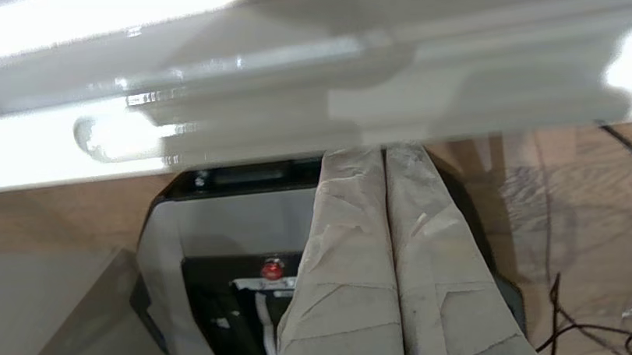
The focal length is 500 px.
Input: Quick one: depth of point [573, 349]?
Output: About 91.9 cm.
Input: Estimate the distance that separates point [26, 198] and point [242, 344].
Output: About 62.5 cm.
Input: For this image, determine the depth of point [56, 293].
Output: About 102.6 cm.
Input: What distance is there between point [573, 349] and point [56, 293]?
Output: About 102.1 cm.
